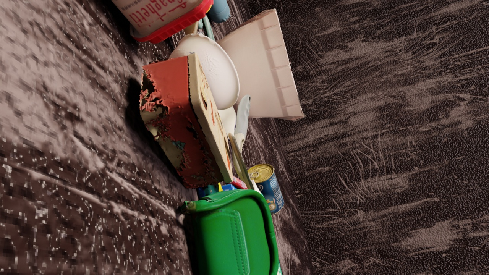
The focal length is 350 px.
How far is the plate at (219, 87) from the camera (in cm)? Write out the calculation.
Opposite edges: (186, 35), (234, 132)
Actual size ≈ 20.1 cm
Apparent size = sqrt((234 - 186)^2 + (132 - 35)^2) = 108 px
Depth = focal length * actual size / apparent size = 350 * 20.1 / 108 = 65.1 cm
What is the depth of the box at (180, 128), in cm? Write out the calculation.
Opposite edges: (160, 61), (205, 186)
Actual size ≈ 16.2 cm
Apparent size = sqrt((205 - 160)^2 + (186 - 61)^2) = 133 px
Depth = focal length * actual size / apparent size = 350 * 16.2 / 133 = 42.6 cm
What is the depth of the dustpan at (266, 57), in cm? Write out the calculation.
Opposite edges: (264, 10), (293, 120)
Actual size ≈ 25.8 cm
Apparent size = sqrt((293 - 264)^2 + (120 - 10)^2) = 114 px
Depth = focal length * actual size / apparent size = 350 * 25.8 / 114 = 79.2 cm
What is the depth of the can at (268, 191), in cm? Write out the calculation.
Opposite edges: (255, 165), (281, 208)
Actual size ≈ 12.9 cm
Apparent size = sqrt((281 - 255)^2 + (208 - 165)^2) = 50 px
Depth = focal length * actual size / apparent size = 350 * 12.9 / 50 = 90.3 cm
